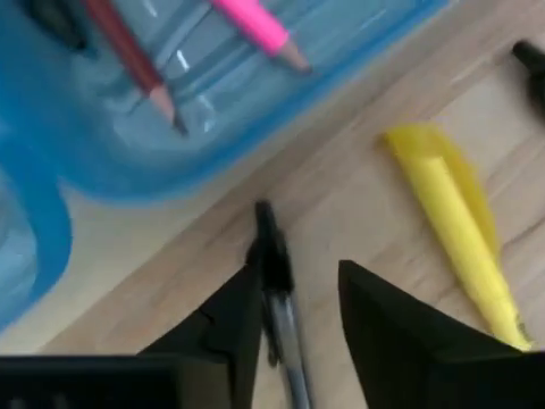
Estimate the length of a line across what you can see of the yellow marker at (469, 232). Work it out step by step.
Real size ≈ 1.7 cm
Endpoints: (443, 247), (494, 220)
Apparent size = √((494 − 443)² + (247 − 220)²) = 58 px
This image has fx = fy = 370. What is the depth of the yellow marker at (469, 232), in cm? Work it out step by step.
Distance from the camera = focal length × real size / apparent size = 370 × 1.7 / 58 = 10.8 cm
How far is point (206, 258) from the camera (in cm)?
11.8
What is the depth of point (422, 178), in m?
0.107
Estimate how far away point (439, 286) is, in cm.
11.8
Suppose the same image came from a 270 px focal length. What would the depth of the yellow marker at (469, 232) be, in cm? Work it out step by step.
Distance from the camera = focal length × real size / apparent size = 270 × 1.7 / 58 = 7.9 cm
